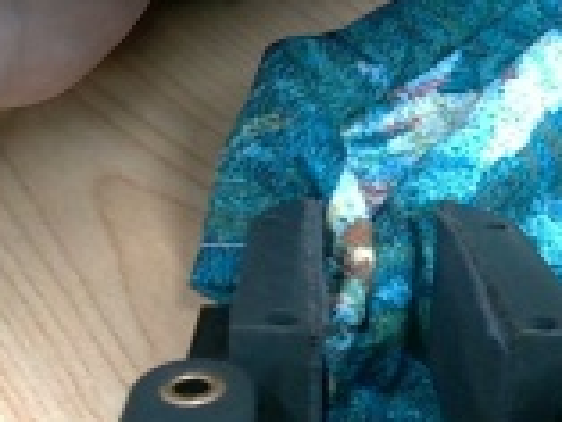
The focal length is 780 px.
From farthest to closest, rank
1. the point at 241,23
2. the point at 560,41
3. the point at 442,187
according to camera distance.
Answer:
the point at 241,23 → the point at 560,41 → the point at 442,187

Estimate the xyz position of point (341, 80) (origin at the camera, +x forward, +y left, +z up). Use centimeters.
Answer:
(13.1, -1.0, 2.2)

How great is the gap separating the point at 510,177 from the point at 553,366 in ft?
0.159

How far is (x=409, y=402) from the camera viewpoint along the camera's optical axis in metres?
0.089

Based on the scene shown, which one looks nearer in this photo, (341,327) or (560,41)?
(341,327)

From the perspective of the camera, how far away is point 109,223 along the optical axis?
12.4 centimetres

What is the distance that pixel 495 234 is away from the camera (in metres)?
0.085

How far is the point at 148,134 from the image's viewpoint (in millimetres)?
134

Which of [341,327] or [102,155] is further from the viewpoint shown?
[102,155]

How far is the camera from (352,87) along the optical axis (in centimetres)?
13.1

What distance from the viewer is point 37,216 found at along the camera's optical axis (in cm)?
12.5

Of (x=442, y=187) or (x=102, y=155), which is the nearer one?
(x=442, y=187)

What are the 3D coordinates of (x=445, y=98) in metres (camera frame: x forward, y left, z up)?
(0.131, -0.028, 0.019)

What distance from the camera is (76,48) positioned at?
112 millimetres

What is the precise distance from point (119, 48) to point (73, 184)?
31 millimetres

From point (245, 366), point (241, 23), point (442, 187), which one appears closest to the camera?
point (245, 366)

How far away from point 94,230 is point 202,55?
41mm

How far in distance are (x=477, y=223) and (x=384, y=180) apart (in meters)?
0.017

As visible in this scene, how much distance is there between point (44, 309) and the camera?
11.6 cm

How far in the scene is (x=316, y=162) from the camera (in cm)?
10.3

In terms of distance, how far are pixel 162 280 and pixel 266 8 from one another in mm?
61

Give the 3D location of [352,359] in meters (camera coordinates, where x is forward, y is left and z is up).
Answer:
(0.089, -0.008, -0.017)

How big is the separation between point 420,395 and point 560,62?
6.0cm
